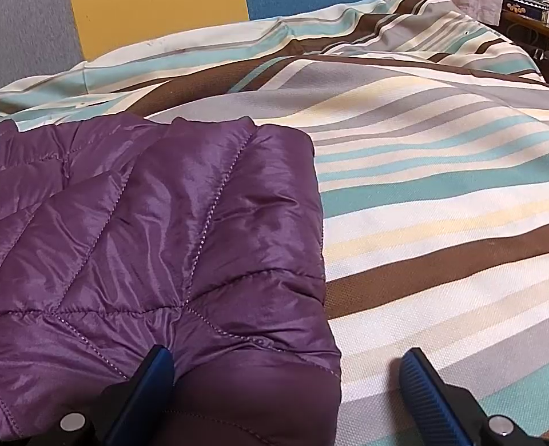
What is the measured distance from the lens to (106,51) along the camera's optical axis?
2.123 ft

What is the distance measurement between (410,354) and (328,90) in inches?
7.48

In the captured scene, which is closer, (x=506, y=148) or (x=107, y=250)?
(x=107, y=250)

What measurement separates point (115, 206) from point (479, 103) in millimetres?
230

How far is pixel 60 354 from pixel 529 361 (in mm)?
174

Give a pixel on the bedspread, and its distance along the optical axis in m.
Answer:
(514, 225), 0.151 m

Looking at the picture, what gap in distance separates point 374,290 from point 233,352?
0.064 metres

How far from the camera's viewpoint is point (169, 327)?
0.386 ft

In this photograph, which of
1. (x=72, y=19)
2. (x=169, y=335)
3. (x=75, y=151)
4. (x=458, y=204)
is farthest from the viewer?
(x=72, y=19)

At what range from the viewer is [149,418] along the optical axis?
0.266 ft

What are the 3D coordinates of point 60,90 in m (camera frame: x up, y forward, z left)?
(0.280, 0.580, 0.426)

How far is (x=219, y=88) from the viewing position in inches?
10.73

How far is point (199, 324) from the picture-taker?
0.113 m

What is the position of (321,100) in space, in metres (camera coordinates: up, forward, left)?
(0.085, 0.232, -0.031)

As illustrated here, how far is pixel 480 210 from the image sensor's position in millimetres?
160

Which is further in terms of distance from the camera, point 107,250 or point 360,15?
point 360,15

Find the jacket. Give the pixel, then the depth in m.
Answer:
(68, 254), 0.130 m

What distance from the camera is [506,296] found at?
0.400ft

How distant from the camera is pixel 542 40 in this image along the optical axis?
37.95 inches
